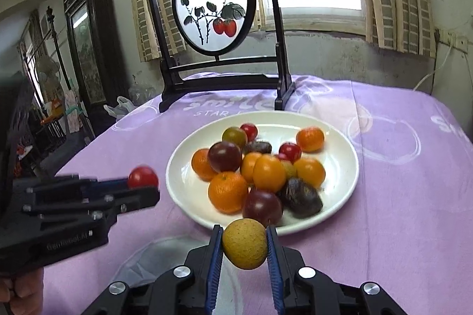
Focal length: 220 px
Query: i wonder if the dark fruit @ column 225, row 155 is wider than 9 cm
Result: No
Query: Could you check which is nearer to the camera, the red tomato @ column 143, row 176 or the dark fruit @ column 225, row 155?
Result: The red tomato
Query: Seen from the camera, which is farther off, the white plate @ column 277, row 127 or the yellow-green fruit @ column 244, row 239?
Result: The white plate
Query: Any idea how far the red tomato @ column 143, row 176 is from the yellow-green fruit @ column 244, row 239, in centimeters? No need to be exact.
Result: 11 cm
